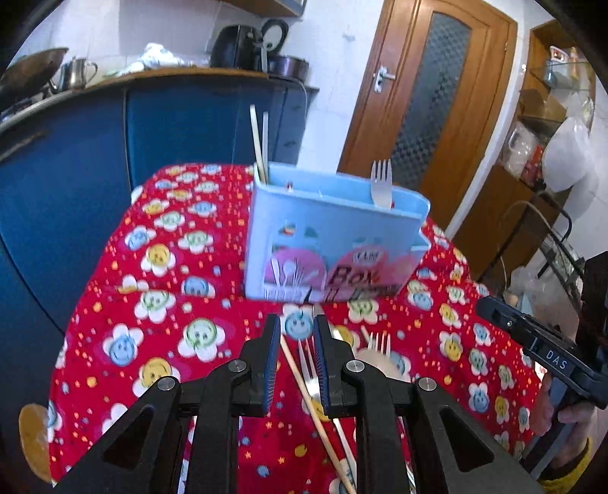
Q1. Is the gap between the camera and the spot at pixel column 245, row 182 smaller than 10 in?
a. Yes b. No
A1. b

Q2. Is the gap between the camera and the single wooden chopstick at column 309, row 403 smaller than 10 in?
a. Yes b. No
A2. a

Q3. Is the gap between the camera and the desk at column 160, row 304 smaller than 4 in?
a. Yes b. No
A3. b

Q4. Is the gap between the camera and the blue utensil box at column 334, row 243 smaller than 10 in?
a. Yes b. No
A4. a

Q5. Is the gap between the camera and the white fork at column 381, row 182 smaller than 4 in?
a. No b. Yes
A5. a

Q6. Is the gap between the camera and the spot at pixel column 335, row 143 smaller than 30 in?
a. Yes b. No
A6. b

